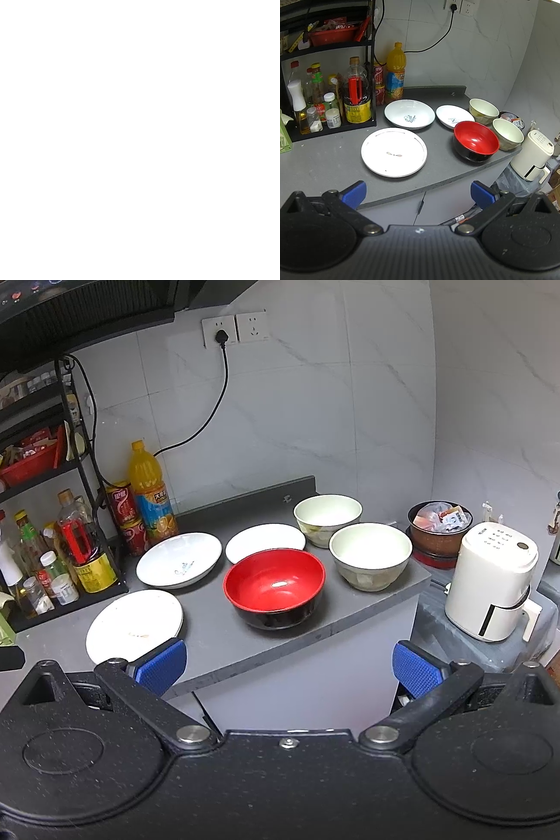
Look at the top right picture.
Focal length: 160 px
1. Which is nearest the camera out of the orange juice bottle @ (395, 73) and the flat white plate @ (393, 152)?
The flat white plate.
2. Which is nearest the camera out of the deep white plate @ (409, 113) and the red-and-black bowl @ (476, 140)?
The red-and-black bowl.
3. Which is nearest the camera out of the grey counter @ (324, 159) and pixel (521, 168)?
The grey counter @ (324, 159).
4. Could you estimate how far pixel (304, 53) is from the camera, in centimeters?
It's roughly 32.6 cm from the lens.
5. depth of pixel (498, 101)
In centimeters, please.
That's 116.5 cm.
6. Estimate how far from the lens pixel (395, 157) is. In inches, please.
Looks like 18.8 in.
